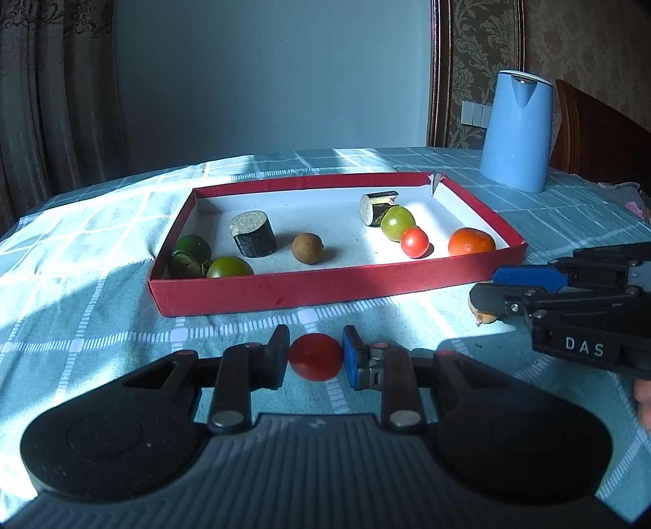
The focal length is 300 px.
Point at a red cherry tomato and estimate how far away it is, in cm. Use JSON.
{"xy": [315, 355], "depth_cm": 13.7}
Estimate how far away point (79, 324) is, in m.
0.183
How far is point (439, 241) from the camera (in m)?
0.295
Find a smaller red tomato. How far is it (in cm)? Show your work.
Position in the image: (414, 243)
Endpoints: (404, 232), (425, 253)
Span in the image = √((425 - 404)² + (253 - 232)²) = 30 px
Real span ≈ 2.6 cm
Distance from the camera = focal length · real span / span in the image = 300 · 2.6 / 30 = 26.0 cm
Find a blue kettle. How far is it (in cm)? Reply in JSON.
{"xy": [518, 133], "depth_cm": 43.7}
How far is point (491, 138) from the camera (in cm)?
49.5
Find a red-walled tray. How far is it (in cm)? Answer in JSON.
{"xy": [365, 267], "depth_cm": 20.0}
